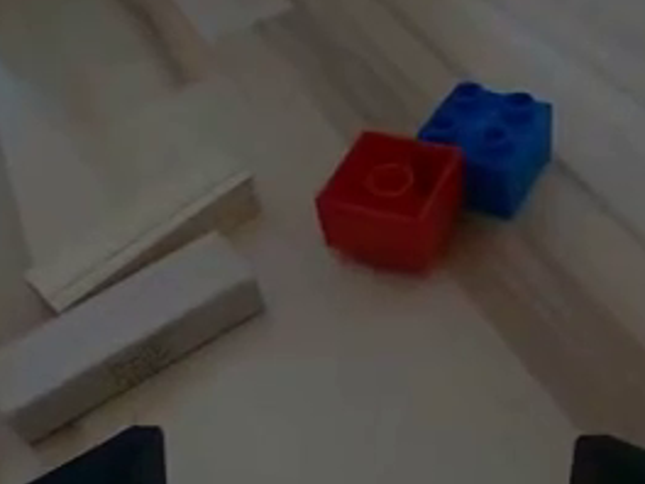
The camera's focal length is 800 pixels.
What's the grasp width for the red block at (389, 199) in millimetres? About 38 mm
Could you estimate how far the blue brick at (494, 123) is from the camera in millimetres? About 230 mm
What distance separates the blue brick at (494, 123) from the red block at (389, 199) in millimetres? About 41 mm
